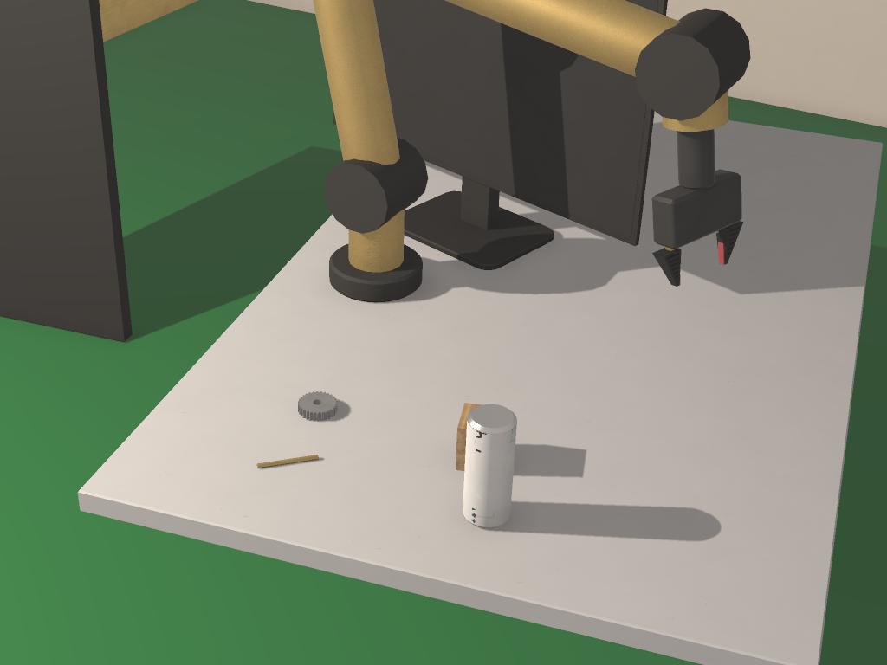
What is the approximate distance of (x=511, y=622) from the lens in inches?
89.25

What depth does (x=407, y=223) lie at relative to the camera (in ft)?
6.901

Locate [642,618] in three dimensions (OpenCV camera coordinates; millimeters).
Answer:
(201, 290, 1379)

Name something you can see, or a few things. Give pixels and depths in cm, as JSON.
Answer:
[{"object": "gear", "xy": [317, 406], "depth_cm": 166.4}]

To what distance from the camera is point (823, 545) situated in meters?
1.486

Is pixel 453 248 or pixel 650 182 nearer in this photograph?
pixel 453 248

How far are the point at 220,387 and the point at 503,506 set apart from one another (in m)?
0.435

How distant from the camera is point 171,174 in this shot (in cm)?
373.4

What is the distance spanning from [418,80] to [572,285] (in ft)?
1.296

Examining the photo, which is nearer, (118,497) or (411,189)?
(118,497)

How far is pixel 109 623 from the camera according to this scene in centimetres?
223.4

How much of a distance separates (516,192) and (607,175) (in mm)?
177

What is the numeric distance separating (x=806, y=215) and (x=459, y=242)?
0.582 meters

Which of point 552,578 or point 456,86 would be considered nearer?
point 552,578

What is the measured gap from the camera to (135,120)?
4049mm

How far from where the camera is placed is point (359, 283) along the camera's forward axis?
1895 mm

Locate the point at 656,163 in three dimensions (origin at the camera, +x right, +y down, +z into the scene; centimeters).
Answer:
(36.8, -29.3, 235.8)

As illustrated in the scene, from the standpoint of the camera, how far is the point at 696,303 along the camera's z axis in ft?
6.361
